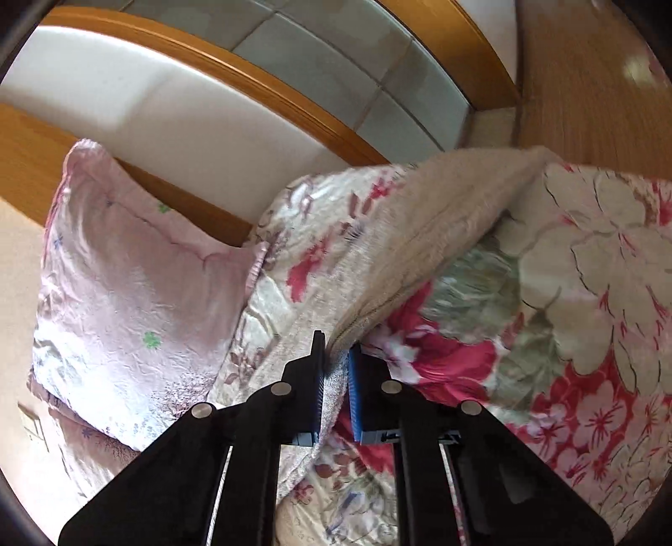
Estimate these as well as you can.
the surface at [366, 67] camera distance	0.730 m
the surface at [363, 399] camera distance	0.073 m
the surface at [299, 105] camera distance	0.394 m
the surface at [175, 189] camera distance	0.333 m
